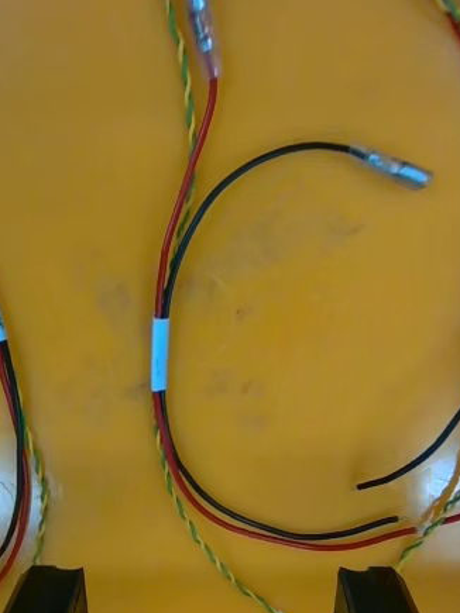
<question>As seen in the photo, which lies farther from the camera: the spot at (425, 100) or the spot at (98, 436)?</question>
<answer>the spot at (98, 436)</answer>
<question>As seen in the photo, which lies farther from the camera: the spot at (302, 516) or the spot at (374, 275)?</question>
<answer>the spot at (302, 516)</answer>
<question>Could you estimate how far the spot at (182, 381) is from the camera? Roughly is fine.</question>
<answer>166 mm</answer>
